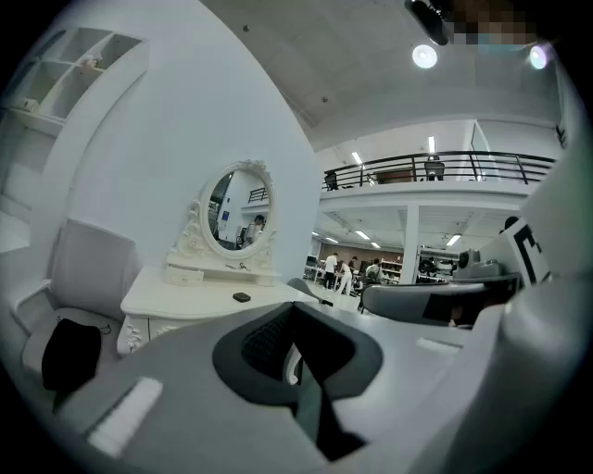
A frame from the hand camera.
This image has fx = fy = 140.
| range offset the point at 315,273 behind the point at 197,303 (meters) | 5.878 |
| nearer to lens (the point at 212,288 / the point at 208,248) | point at 212,288 |
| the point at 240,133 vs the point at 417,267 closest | point at 240,133 |
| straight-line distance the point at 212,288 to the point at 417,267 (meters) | 3.020 |
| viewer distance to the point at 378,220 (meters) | 3.972 |
